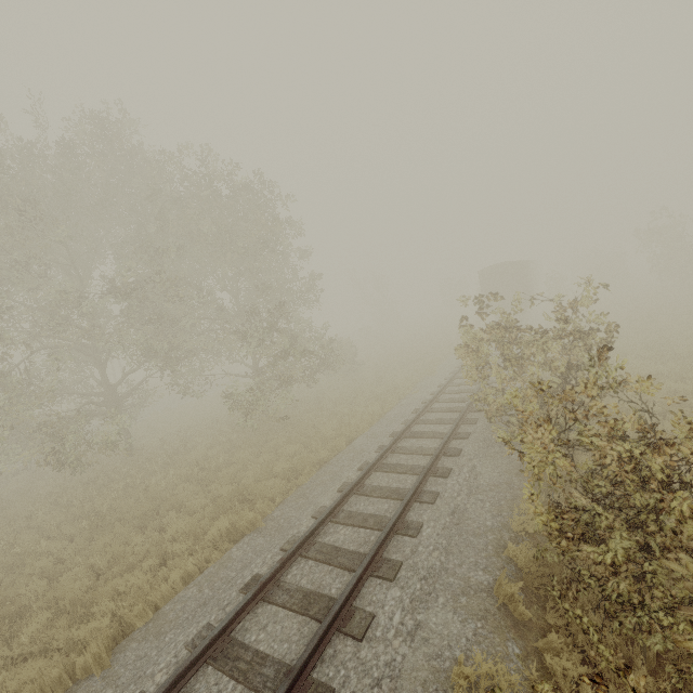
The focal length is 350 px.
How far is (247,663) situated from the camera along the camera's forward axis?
467cm

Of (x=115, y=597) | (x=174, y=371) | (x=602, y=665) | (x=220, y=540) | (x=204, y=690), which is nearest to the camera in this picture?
(x=602, y=665)

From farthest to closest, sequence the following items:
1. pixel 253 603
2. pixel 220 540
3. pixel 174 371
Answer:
pixel 174 371 > pixel 220 540 > pixel 253 603

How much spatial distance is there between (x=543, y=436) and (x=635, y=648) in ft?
10.00

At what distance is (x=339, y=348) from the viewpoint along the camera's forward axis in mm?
18781

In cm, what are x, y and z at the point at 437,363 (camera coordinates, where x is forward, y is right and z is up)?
(2111, 557, -102)

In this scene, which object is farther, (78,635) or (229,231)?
(229,231)

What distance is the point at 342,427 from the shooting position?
1314cm

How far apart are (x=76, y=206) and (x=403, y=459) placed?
1533cm

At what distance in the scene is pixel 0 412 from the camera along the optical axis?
1131 centimetres

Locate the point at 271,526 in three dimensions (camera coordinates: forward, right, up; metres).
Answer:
(8.04, -1.75, -4.18)

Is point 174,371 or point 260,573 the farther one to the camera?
point 174,371

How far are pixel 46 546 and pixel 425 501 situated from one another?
10486 millimetres

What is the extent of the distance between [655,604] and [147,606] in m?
7.65

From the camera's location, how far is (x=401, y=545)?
6.29 metres

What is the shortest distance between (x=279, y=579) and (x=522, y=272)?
27.5m

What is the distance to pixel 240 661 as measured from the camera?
186 inches

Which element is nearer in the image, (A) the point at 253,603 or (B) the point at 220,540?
(A) the point at 253,603

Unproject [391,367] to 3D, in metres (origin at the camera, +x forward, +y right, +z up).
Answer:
(24.06, 3.12, -1.47)

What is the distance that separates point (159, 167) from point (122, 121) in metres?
3.91

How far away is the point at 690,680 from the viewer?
377 centimetres

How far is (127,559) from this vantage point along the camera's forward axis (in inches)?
331

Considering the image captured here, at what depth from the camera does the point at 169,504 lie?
34.6 feet
